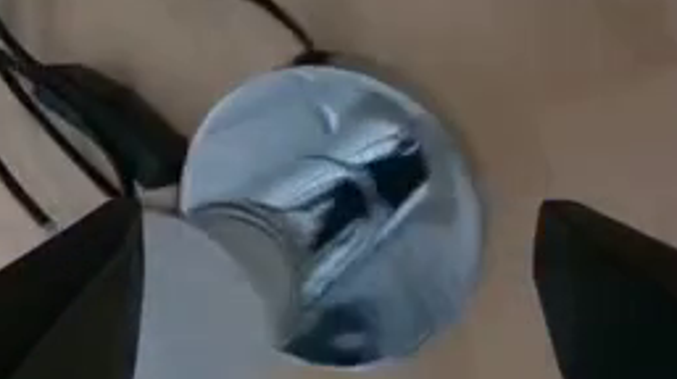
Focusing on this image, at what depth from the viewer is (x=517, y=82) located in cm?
25.0

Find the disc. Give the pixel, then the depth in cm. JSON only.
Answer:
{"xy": [335, 219], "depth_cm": 26.0}

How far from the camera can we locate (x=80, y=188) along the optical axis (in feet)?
1.01

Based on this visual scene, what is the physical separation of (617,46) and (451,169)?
0.188 feet

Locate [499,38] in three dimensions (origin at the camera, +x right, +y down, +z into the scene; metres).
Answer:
(0.046, -0.044, 0.249)

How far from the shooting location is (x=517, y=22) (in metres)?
0.25

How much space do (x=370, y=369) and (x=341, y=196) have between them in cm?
6.1

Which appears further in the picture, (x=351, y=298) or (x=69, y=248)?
(x=351, y=298)

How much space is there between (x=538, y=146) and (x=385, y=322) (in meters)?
0.07

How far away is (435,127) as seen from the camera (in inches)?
9.99

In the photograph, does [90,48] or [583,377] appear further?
[90,48]

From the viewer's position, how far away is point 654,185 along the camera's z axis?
0.798 ft

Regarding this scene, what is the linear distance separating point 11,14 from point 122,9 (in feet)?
0.16

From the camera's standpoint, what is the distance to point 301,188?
0.26 metres

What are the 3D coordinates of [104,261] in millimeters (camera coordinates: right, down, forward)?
(-24, 7, 86)

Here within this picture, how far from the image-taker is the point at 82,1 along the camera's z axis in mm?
295

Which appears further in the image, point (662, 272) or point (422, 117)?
point (422, 117)

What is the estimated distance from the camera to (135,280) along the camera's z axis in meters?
0.10
